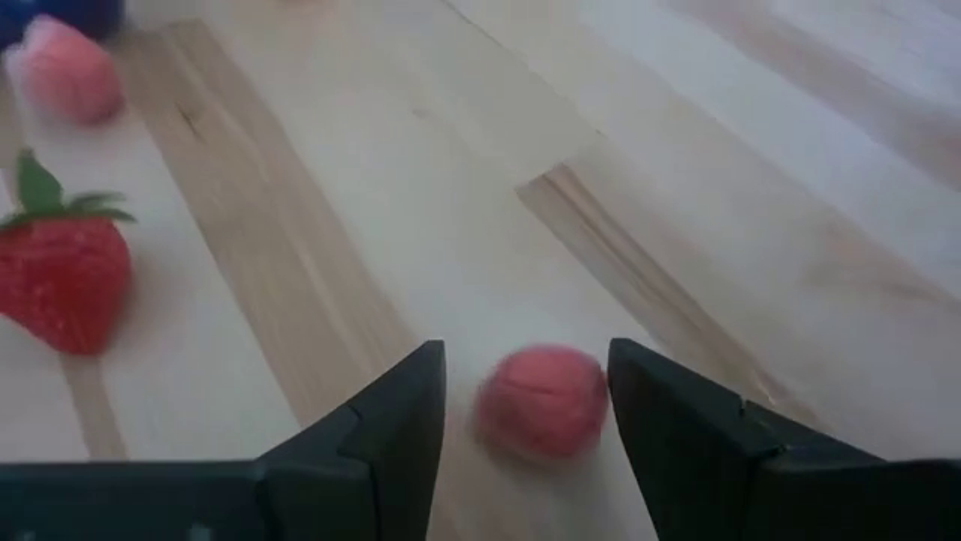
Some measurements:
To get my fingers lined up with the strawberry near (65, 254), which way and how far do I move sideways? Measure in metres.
Left by 0.110m.

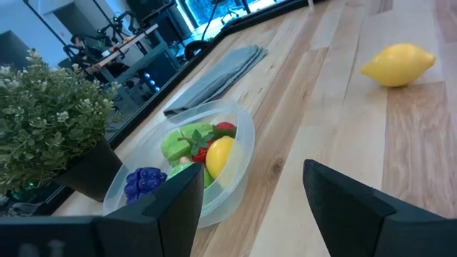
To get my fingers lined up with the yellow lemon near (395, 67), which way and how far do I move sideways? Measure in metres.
Right by 0.160m.

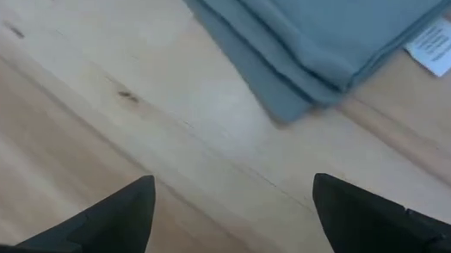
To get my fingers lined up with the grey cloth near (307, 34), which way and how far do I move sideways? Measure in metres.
Right by 0.034m.

